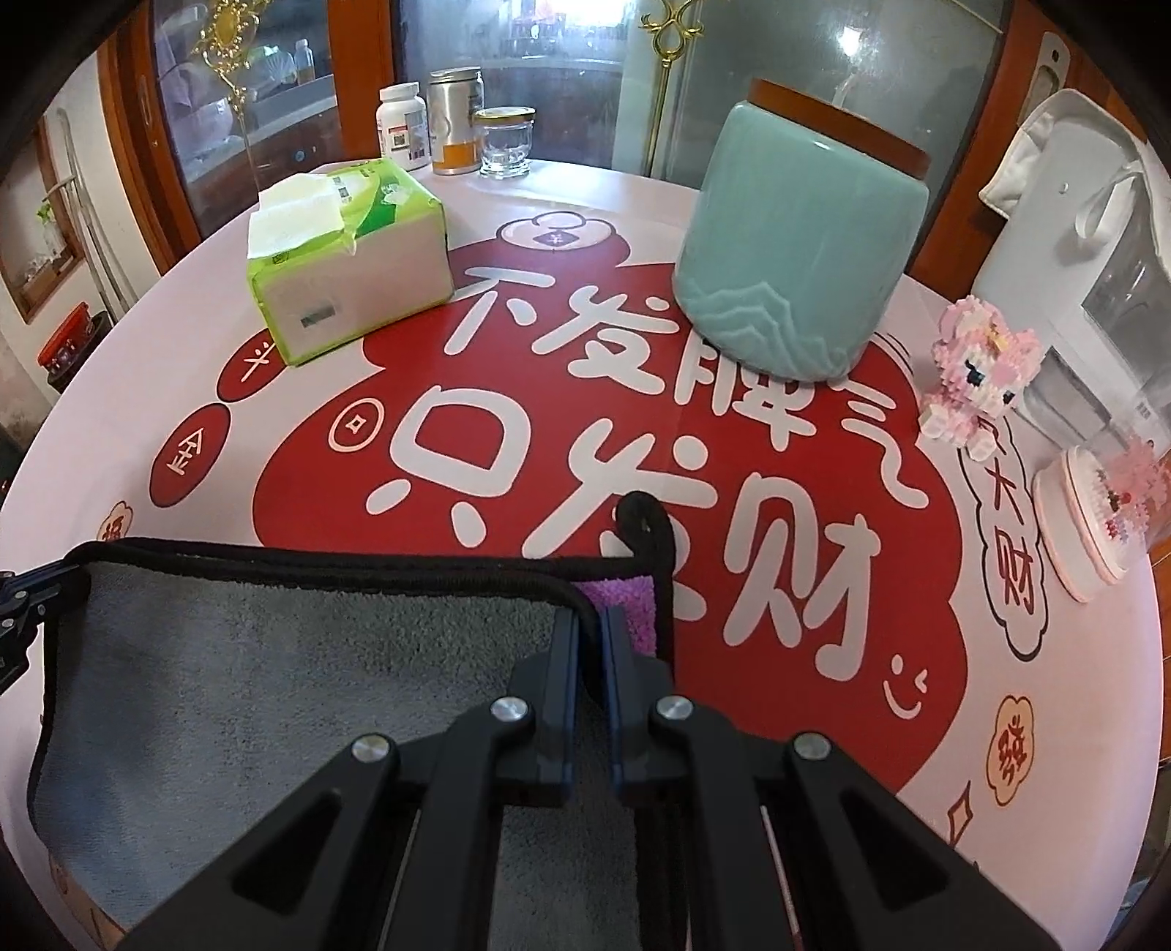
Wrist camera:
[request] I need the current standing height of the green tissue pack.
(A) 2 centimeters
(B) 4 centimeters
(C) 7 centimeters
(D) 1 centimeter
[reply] (C)
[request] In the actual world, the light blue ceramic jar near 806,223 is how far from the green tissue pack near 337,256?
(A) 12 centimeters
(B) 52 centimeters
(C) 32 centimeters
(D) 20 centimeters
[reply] (D)
